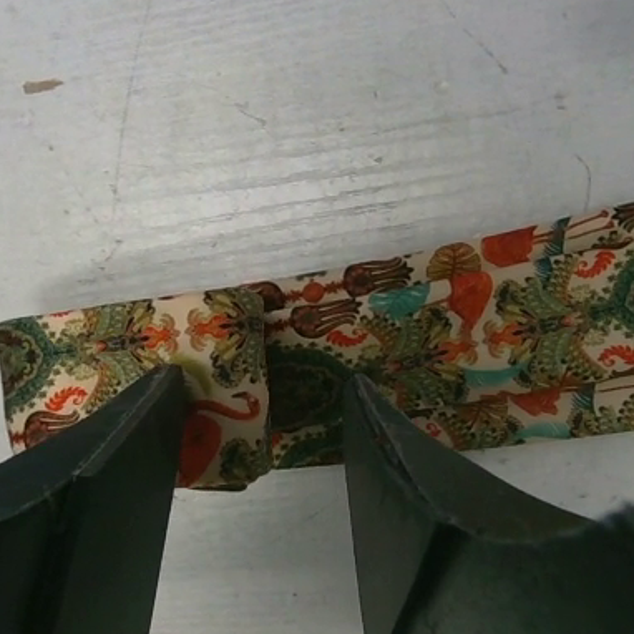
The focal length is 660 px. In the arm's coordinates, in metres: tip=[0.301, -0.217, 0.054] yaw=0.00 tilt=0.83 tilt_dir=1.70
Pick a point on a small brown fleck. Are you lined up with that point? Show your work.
Small brown fleck: pixel (42, 85)
Where the gripper would land if it went straight down: (262, 383)
Error right in the picture ≈ -0.073 m
Error up in the picture ≈ 0.081 m
Picture right, in the arm's axes = (cos(yaw), sin(yaw)) = (cos(0.00), sin(0.00)) = (1.000, 0.000)
Picture up, in the arm's axes = (-sin(yaw), cos(yaw)) = (0.000, 1.000)
Move = error right * picture right + error up * picture up = -0.073 * (1.000, 0.000) + 0.081 * (0.000, 1.000) = (-0.073, 0.081) m
New position = tip + move = (0.301, -0.217) + (-0.073, 0.081) = (0.228, -0.136) m
Length of the move = sqrt((-0.073)^2 + 0.081^2) = 0.109 m
Lined up (within 0.02 m)? 0.109 >= 0.02, so no
